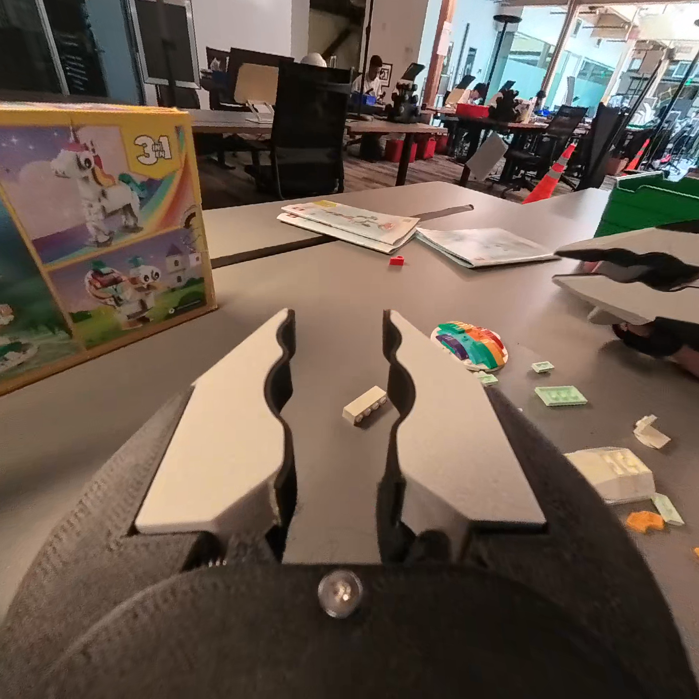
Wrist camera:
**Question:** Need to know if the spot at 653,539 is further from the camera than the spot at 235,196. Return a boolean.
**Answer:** false

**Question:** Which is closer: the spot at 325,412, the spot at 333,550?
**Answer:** the spot at 333,550

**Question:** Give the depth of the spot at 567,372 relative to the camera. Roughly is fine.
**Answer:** roughly 29 cm

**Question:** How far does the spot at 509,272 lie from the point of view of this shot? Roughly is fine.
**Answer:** roughly 45 cm

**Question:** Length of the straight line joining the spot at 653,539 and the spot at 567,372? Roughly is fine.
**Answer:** roughly 13 cm

